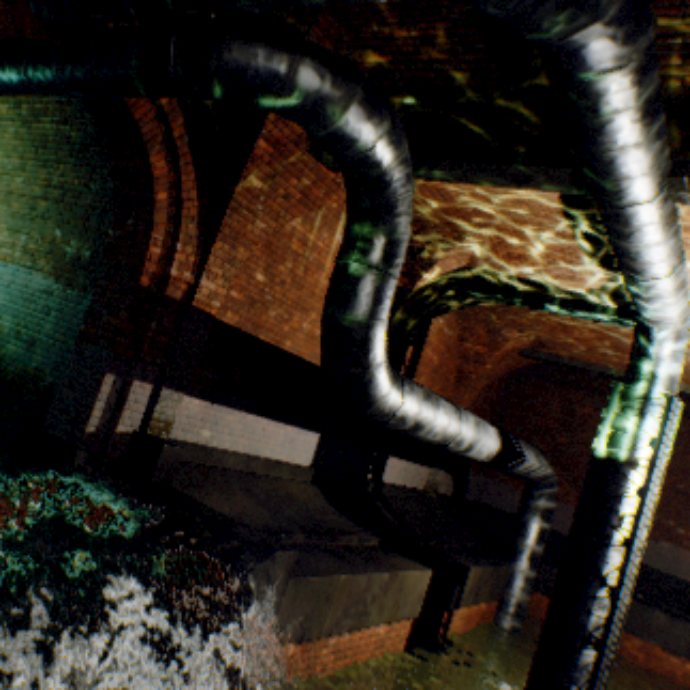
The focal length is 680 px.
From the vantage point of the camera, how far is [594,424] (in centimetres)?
2016

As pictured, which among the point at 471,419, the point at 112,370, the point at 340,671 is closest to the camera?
the point at 112,370

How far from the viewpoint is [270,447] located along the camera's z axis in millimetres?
10403

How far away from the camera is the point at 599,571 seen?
10025 millimetres

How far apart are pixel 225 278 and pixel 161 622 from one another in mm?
4079

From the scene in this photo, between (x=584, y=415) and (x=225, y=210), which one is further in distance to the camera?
(x=584, y=415)

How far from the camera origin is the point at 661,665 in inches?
649

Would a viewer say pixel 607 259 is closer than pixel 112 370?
No

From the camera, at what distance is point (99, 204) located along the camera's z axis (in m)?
8.59

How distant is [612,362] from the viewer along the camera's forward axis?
1529 cm

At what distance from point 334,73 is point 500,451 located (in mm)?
7160

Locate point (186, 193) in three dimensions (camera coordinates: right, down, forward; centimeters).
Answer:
(-180, -172, 736)

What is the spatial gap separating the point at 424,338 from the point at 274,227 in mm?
6792

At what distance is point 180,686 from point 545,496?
10.5 m

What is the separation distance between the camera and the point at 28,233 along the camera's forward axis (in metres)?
9.31

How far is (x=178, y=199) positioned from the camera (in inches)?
290

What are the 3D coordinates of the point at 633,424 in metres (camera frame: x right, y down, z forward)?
(3.67, 0.98, 10.14)

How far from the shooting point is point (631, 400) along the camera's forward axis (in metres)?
10.2

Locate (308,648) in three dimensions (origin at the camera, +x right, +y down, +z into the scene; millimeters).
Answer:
(-479, 3258, 7740)

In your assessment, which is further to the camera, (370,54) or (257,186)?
(257,186)

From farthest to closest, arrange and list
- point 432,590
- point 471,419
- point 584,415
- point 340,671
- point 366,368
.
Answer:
point 584,415, point 432,590, point 471,419, point 340,671, point 366,368

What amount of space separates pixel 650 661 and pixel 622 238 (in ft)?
42.2

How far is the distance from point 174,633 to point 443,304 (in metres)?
8.45
